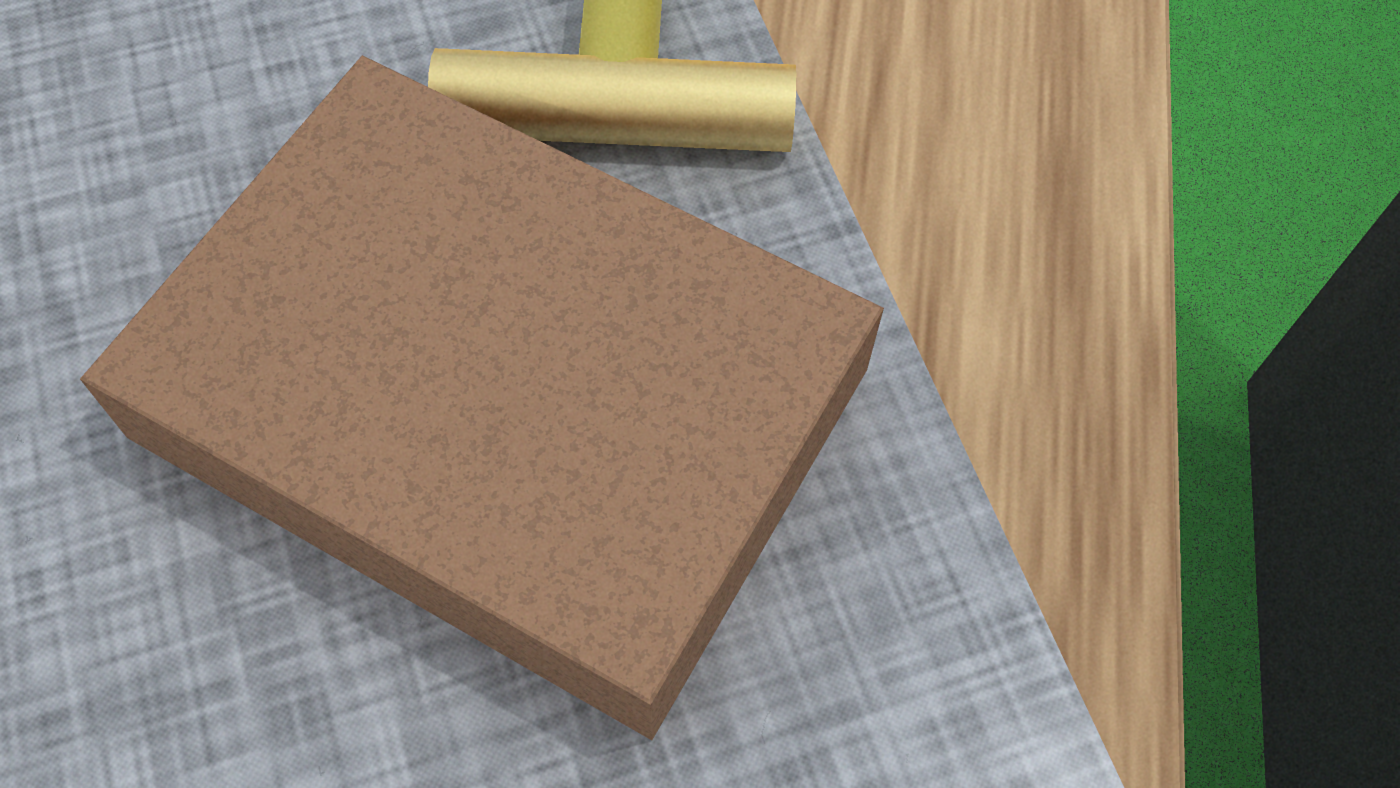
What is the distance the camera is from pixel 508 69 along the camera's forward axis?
0.423m

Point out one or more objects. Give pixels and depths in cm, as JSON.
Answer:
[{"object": "hammer", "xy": [624, 88], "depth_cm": 42.2}]

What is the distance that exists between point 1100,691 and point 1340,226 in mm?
1205

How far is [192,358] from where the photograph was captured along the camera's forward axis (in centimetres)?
36.4

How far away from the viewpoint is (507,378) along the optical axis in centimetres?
36.4

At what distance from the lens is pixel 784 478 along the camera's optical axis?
355 mm

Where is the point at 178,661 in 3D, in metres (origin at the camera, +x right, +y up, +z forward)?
(-0.135, -0.069, 0.366)

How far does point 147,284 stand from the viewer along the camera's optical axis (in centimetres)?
41.7

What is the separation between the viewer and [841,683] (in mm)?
367

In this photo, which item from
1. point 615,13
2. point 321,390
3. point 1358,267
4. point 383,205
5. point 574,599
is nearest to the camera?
point 574,599

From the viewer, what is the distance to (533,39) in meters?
0.462

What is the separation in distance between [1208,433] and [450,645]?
1.084m

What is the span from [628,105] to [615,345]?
0.299ft

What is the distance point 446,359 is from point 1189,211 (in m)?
1.208

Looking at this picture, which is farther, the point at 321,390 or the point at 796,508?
the point at 796,508

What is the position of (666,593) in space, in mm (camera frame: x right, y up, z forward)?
(-8, -48, 338)

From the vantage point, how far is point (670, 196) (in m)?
0.435

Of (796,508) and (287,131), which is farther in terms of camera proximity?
(287,131)
